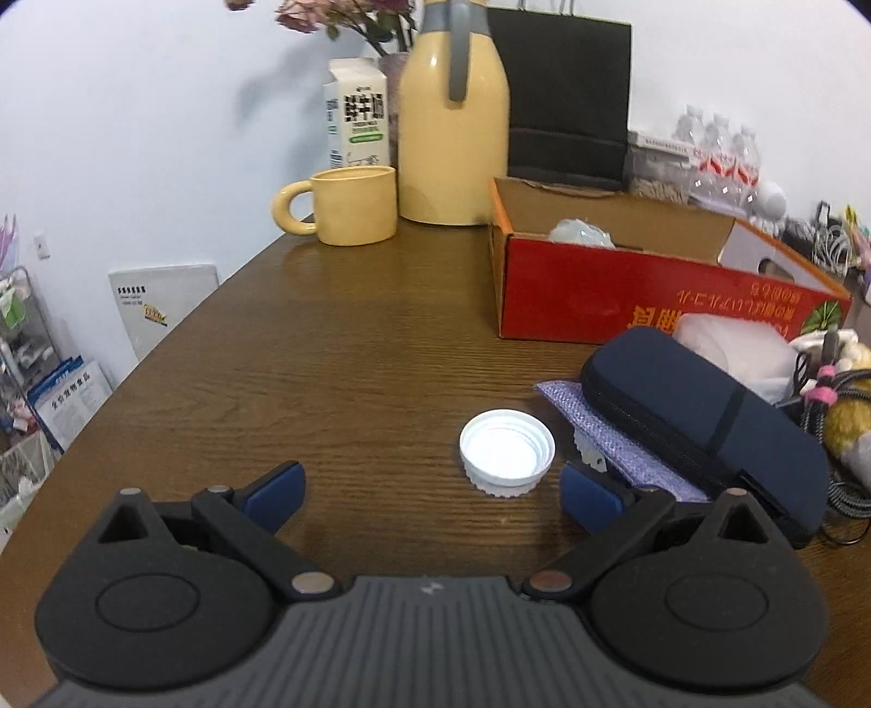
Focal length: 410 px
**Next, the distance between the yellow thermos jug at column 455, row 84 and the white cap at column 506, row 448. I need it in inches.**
15.0

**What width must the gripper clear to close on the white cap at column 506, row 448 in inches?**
1.6

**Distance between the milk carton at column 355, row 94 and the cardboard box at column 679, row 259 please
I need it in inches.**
18.3

